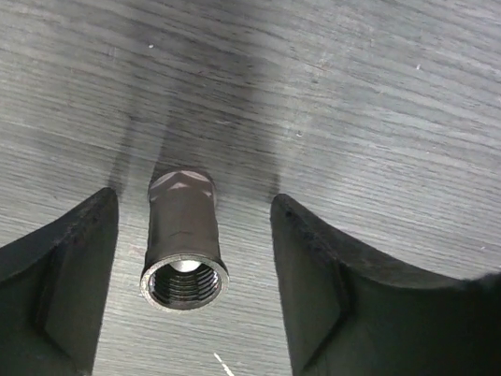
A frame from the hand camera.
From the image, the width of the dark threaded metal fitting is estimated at 2.1 centimetres.
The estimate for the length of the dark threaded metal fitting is 4.6 centimetres.
